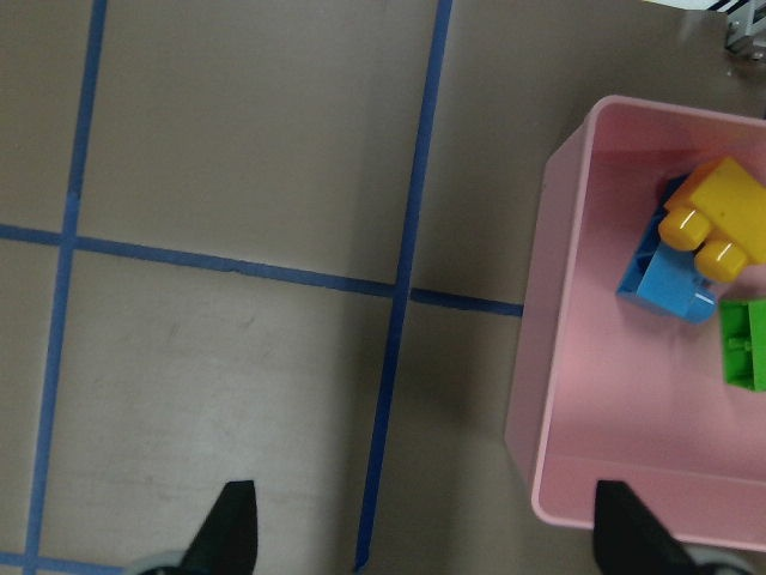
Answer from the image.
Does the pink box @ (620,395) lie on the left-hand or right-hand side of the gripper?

Right

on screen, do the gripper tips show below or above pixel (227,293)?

Below

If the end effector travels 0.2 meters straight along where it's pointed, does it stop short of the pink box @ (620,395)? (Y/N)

Y

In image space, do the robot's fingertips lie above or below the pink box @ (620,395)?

Below

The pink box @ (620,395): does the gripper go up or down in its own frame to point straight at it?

Down

